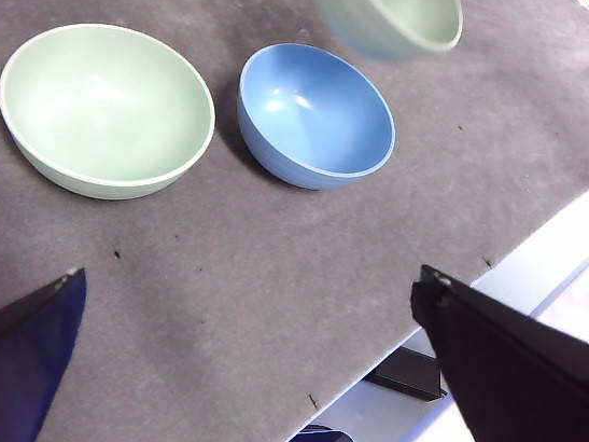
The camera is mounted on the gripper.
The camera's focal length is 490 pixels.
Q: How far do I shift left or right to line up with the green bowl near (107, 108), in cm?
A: 11.2 centimeters to the left
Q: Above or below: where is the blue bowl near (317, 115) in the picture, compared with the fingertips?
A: Above
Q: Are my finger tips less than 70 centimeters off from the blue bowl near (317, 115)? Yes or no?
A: Yes
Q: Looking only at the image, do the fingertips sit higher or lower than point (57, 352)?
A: Higher
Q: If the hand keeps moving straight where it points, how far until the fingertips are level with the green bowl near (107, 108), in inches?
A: 10.2 inches
